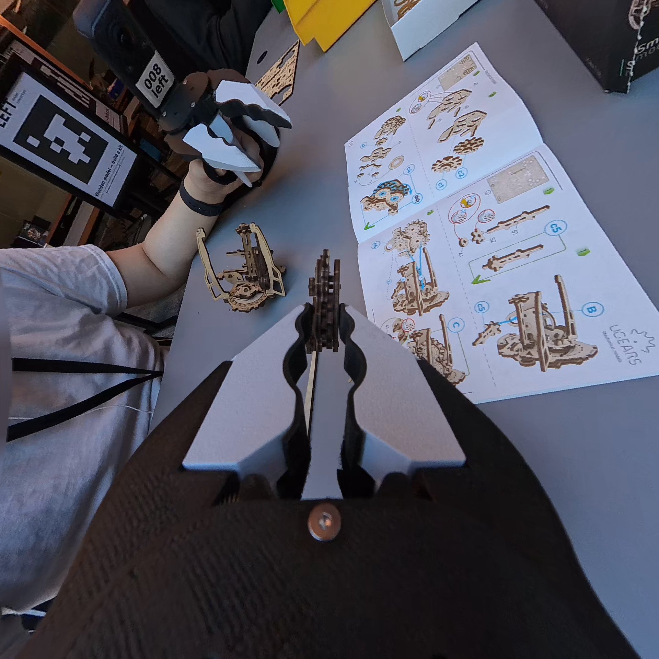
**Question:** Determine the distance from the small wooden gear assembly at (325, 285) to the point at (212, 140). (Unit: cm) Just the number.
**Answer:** 23.2

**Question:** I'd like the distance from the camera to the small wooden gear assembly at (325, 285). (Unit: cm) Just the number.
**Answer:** 13.6

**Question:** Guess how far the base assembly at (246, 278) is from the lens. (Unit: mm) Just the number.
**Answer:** 304

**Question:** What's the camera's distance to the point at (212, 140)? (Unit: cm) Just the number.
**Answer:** 26.4

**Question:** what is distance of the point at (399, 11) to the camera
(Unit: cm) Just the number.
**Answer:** 33.2

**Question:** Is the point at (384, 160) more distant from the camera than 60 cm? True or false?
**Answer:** false

